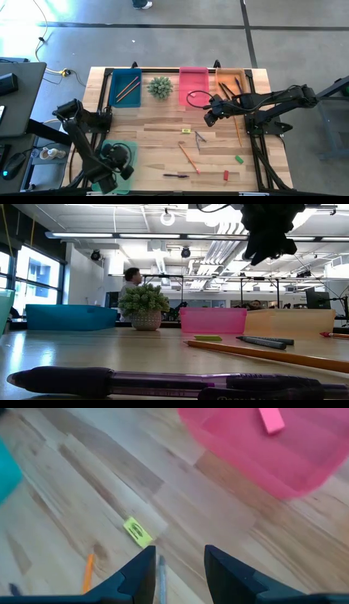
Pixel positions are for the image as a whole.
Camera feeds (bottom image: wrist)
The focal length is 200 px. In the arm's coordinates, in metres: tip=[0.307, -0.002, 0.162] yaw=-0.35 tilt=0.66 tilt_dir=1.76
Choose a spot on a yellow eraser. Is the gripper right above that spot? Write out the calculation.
Yellow eraser: at (138, 533)
Spot straight below the gripper: (218, 557)
Error right in the image ~ -0.114 m
Error up in the image ~ 0.036 m
Image right, in the arm's axes = (cos(yaw), sin(yaw)) = (cos(-0.35), sin(-0.35)) = (0.939, -0.343)
Image up, in the arm's axes = (-sin(yaw), cos(yaw)) = (0.343, 0.939)
Move = error right * image right + error up * image up = -0.114 * (0.939, -0.343) + 0.036 * (0.343, 0.939) = (-0.095, 0.073) m
Goal = tip + move = (0.307, -0.002) + (-0.095, 0.073) = (0.212, 0.071) m
Length of the move = sqrt((-0.095)**2 + 0.073**2) = 0.120 m
Lined up (within 0.02 m)? 0.120 >= 0.02, so no
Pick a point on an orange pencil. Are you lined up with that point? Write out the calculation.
Orange pencil: at (87, 571)
Spot straight below the gripper: (218, 557)
Error right in the image ~ -0.207 m
Error up in the image ~ -0.022 m
Image right, in the arm's axes = (cos(yaw), sin(yaw)) = (cos(-0.35), sin(-0.35)) = (0.939, -0.343)
Image up, in the arm's axes = (-sin(yaw), cos(yaw)) = (0.343, 0.939)
Move = error right * image right + error up * image up = -0.207 * (0.939, -0.343) + (-0.022) * (0.343, 0.939) = (-0.202, 0.050) m
Goal = tip + move = (0.307, -0.002) + (-0.202, 0.050) = (0.105, 0.048) m
Length of the move = sqrt((-0.202)**2 + 0.050**2) = 0.208 m
Lined up (within 0.02 m)? 0.208 >= 0.02, so no
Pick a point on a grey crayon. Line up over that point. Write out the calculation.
Grey crayon: at (162, 584)
Spot straight below the gripper: (218, 557)
Error right in the image ~ -0.077 m
Error up in the image ~ -0.038 m
Image right, in the arm's axes = (cos(yaw), sin(yaw)) = (cos(-0.35), sin(-0.35)) = (0.939, -0.343)
Image up, in the arm's axes = (-sin(yaw), cos(yaw)) = (0.343, 0.939)
Move = error right * image right + error up * image up = -0.077 * (0.939, -0.343) + (-0.038) * (0.343, 0.939) = (-0.085, -0.009) m
Goal = tip + move = (0.307, -0.002) + (-0.085, -0.009) = (0.222, -0.011) m
Length of the move = sqrt((-0.085)**2 + (-0.009)**2) = 0.085 m
Lined up already (within 0.02 m)? 0.085 >= 0.02, so no
